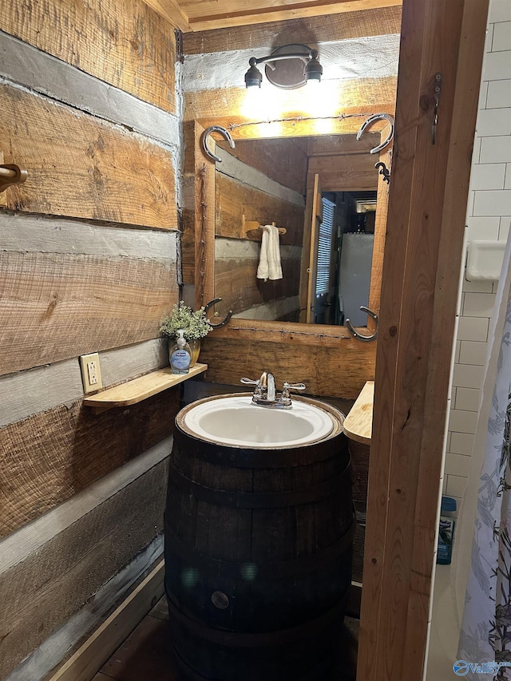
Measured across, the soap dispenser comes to 7 cm.
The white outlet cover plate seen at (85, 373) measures 6 cm across.
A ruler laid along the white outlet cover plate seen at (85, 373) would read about 11 cm.
